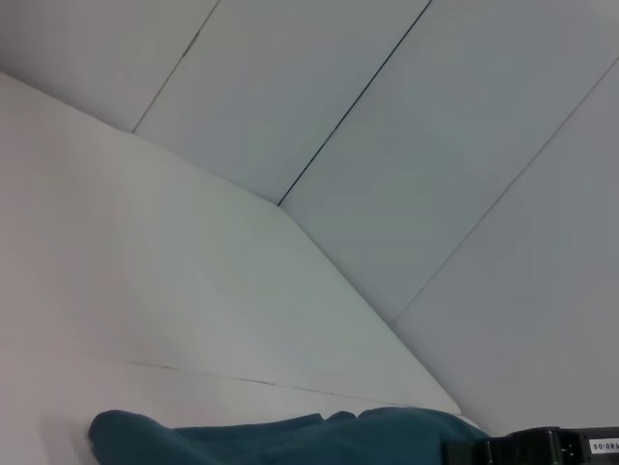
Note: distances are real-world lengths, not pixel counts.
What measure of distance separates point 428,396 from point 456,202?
0.333m

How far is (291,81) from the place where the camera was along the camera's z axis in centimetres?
106.5

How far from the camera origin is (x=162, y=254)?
646 mm

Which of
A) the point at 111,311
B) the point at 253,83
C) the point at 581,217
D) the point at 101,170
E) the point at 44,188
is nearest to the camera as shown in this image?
the point at 111,311

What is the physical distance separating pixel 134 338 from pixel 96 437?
12.7cm

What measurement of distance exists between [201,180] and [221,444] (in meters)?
0.632

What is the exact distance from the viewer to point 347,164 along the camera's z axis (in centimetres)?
115.6

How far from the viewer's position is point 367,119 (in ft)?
3.771

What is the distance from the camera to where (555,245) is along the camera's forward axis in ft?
2.891

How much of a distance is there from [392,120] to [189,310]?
67.3 cm

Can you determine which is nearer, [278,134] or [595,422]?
[595,422]

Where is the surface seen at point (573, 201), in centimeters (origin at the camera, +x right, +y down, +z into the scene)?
(39.9, -5.2, 88.1)

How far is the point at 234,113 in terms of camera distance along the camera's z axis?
1.043 m

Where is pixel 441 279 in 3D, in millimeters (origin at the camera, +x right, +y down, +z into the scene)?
(230, 72, 983)

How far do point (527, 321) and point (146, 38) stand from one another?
0.705 m

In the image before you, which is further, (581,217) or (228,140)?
(228,140)

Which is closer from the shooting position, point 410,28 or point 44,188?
point 44,188

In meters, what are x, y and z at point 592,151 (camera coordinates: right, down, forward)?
(0.427, -0.125, 0.879)

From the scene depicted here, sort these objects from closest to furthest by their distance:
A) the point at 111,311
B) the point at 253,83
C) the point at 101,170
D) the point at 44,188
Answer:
the point at 111,311
the point at 44,188
the point at 101,170
the point at 253,83

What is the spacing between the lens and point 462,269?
3.161 feet

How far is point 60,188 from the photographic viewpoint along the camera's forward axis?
619 mm

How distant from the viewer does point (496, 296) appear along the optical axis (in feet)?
3.013

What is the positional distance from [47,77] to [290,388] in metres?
0.577
